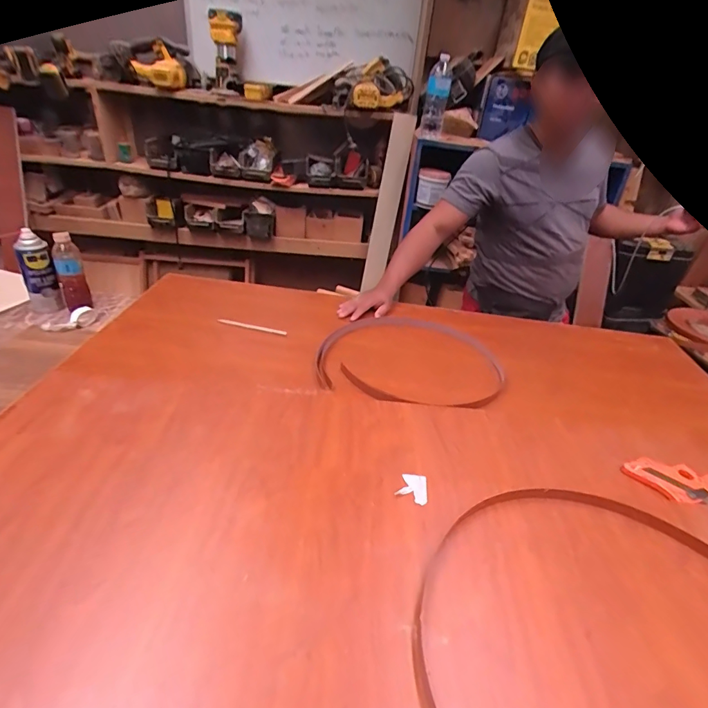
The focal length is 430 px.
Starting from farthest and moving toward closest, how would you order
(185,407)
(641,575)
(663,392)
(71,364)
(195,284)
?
(195,284) → (663,392) → (71,364) → (185,407) → (641,575)

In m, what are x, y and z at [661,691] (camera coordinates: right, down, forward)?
(0.301, 0.331, 0.426)

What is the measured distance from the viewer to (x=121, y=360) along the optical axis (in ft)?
2.776

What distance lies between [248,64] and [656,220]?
1604 mm

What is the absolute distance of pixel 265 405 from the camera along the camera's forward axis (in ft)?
2.487

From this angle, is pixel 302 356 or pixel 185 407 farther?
pixel 302 356

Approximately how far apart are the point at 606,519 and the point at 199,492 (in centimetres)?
55.6

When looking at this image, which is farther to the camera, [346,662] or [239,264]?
[239,264]

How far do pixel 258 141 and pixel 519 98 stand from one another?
106.6 cm

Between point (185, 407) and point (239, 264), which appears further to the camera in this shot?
point (239, 264)

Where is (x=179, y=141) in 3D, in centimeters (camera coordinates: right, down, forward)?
(-77.9, -94.5, 193.7)

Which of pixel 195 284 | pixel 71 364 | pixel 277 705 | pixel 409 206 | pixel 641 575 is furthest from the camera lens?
pixel 409 206

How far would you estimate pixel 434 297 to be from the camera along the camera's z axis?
1.549 m

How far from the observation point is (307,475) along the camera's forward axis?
2.042 feet

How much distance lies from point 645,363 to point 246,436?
3.202 ft

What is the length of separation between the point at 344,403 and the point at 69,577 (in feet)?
1.535

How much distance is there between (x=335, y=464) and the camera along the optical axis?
2.132 ft

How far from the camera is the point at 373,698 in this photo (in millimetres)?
409

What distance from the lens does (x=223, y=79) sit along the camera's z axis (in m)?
1.719

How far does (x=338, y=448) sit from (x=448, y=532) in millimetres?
211

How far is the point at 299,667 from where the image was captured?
0.421 meters

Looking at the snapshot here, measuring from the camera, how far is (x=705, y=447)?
820mm

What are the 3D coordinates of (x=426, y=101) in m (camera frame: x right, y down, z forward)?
(0.258, -0.902, 1.551)
